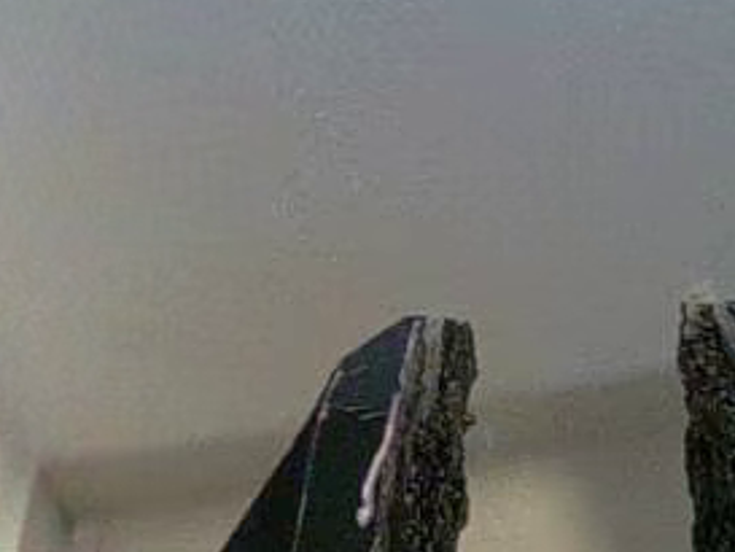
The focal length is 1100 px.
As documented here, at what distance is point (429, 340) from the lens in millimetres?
100

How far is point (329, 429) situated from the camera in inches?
3.31

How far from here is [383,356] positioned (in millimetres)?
97

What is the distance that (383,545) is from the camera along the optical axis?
0.08m
